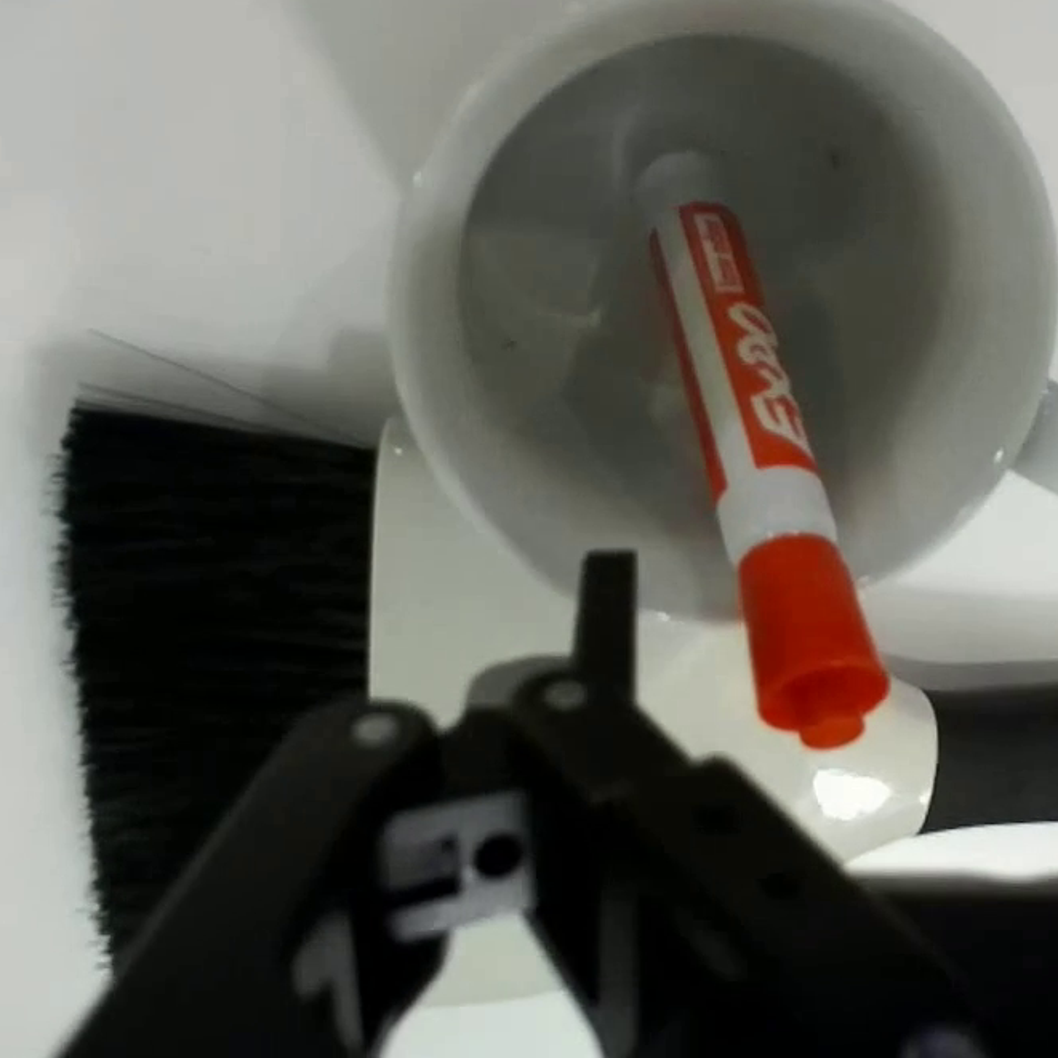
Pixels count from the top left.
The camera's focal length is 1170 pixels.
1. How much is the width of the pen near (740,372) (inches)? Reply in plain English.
A gripper closing on the pen near (740,372) needs an opening of about 0.7 inches.
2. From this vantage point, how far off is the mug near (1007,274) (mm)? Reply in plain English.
Along the camera's viewing axis, the mug near (1007,274) is 176 millimeters out.
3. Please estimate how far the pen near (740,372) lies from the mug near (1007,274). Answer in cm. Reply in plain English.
The mug near (1007,274) lies at a distance from the pen near (740,372) of about 4.4 centimeters.
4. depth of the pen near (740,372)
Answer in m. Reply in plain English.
The pen near (740,372) has a depth from the camera of 0.193 meters.
